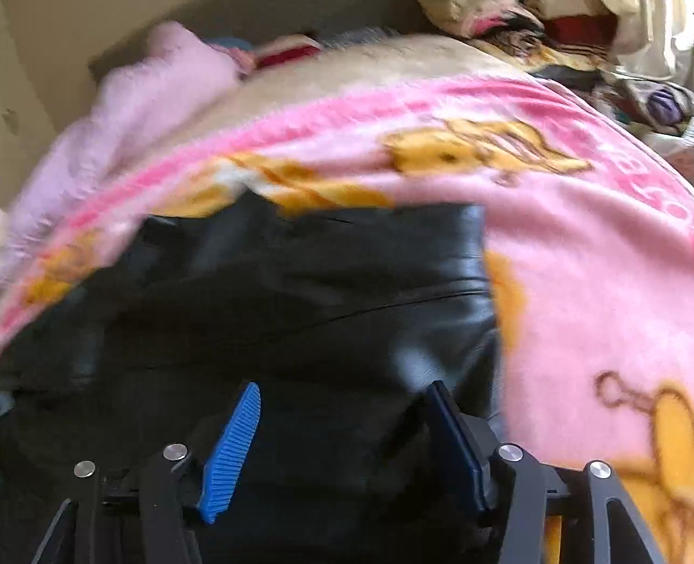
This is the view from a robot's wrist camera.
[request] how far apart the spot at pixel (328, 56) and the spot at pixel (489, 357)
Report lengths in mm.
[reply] About 1380 millimeters apart.
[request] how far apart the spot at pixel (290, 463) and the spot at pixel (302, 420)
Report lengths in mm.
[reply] About 20 millimeters apart.
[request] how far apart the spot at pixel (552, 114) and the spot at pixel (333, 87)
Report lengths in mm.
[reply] About 505 millimeters apart.
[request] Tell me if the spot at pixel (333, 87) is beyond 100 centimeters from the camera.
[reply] no
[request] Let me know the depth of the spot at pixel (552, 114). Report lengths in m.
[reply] 0.348 meters or so.
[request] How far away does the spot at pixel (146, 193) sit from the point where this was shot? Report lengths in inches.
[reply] The spot at pixel (146, 193) sits about 17.1 inches away.
